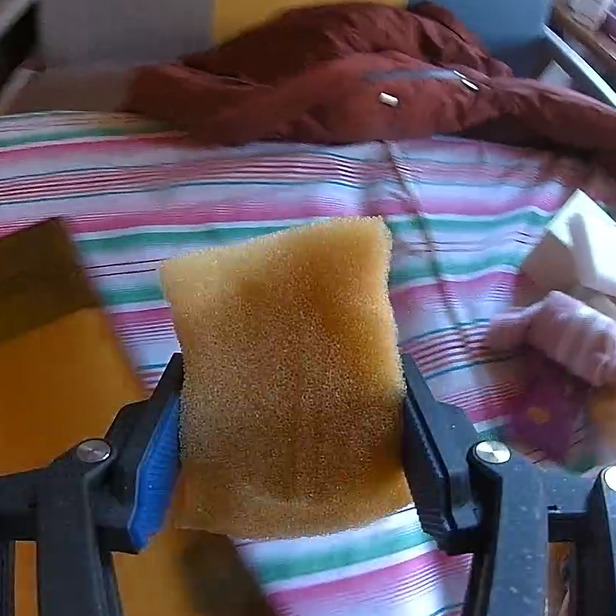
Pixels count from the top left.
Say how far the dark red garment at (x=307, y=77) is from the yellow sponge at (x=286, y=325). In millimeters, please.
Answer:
284 millimeters
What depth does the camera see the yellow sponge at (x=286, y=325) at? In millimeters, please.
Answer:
107 millimeters
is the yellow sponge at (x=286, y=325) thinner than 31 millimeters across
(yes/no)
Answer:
no
